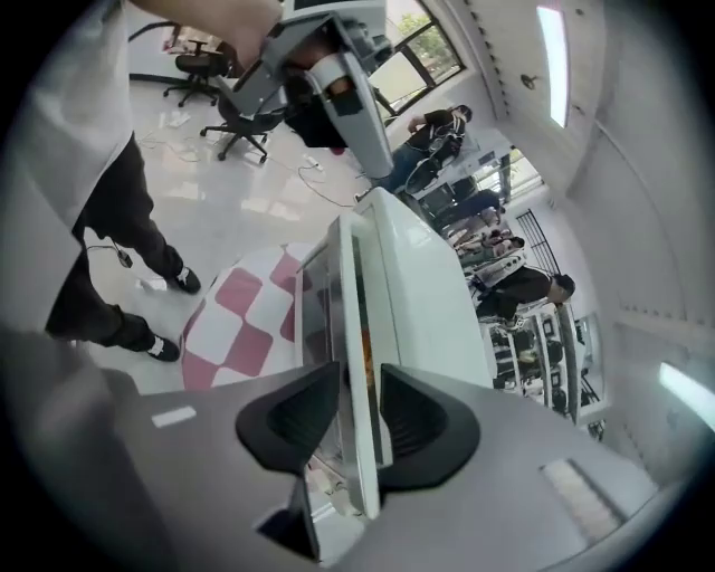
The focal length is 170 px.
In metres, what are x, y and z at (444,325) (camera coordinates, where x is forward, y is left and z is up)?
(0.157, -0.084, -0.047)

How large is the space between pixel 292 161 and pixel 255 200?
82.5cm

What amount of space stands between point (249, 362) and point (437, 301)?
30.5cm

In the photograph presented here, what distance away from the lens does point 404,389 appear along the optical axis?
0.240 feet

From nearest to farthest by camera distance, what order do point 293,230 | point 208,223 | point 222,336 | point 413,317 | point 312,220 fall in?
point 413,317, point 222,336, point 208,223, point 293,230, point 312,220

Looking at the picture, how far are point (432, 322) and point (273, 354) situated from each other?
277mm

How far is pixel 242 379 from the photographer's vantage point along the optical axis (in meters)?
0.221

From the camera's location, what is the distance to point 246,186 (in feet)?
3.586

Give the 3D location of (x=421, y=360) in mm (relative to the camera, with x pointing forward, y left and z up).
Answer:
(121, -47, -64)

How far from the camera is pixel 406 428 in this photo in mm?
66

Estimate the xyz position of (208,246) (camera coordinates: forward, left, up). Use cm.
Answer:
(78.9, 91.2, 19.5)

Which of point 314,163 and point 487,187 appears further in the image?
point 487,187

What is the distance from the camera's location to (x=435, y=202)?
3429mm

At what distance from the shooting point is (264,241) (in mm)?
1069

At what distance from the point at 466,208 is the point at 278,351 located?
4377 millimetres

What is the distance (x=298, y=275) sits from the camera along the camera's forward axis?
33.0 cm

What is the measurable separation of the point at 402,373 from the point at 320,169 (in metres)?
2.343

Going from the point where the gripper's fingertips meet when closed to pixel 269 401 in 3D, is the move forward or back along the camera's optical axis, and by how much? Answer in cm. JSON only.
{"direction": "back", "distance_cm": 5.5}

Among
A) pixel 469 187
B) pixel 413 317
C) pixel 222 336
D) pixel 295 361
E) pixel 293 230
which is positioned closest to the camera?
pixel 413 317

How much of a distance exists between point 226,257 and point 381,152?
3.636ft

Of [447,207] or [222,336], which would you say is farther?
[447,207]

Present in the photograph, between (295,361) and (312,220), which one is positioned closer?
(295,361)

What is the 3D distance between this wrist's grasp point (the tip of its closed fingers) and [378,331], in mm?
42

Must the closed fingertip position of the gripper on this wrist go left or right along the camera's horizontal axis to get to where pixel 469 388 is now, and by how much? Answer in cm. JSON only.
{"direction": "right", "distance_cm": 5.5}

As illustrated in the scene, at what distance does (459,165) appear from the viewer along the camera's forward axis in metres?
2.785

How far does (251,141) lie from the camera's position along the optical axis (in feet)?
3.618

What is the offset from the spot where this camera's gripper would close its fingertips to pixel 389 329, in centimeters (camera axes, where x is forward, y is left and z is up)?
(3.3, -3.1, 1.0)
